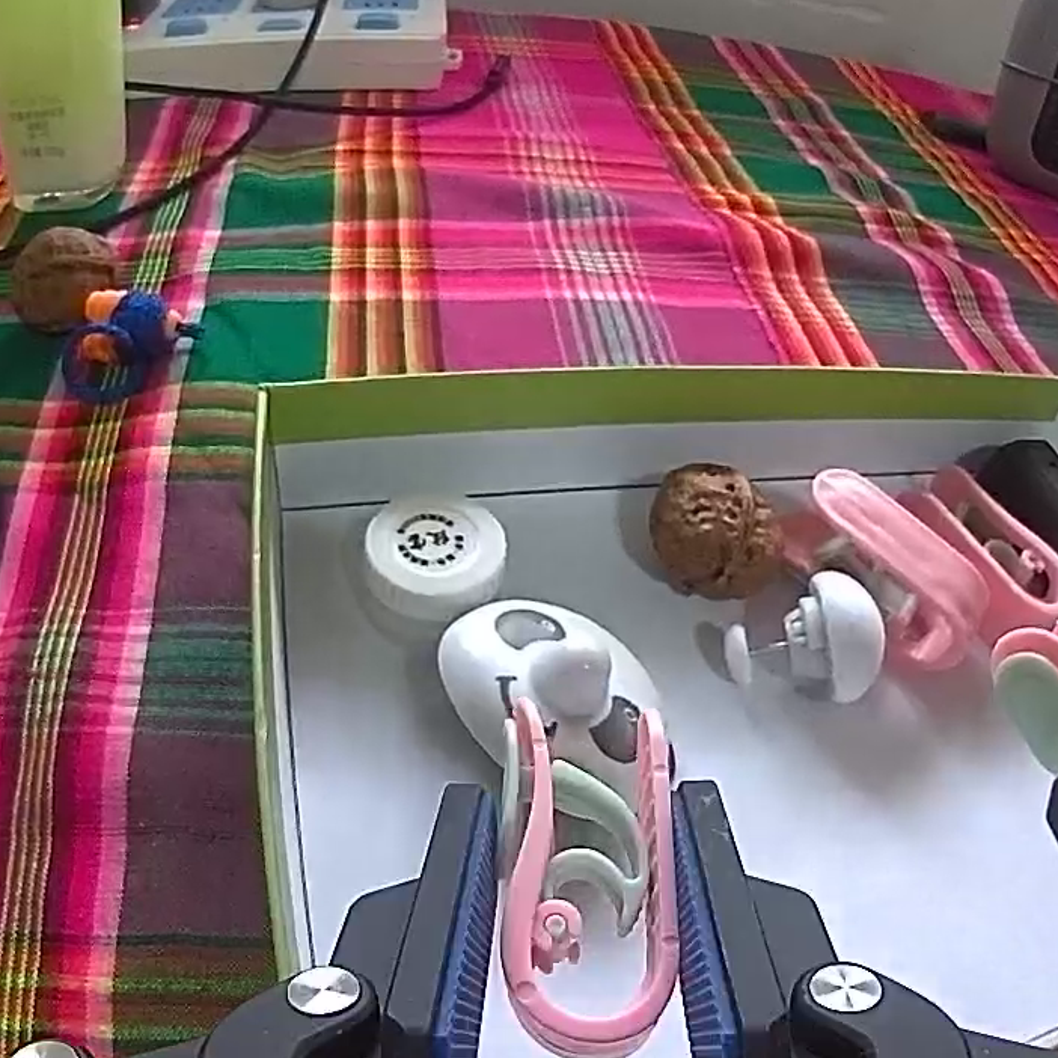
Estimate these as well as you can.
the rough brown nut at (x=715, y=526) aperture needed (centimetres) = 2.5
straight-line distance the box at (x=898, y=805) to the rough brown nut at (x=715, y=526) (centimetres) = 6.6
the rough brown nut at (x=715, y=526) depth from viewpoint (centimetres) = 17.9
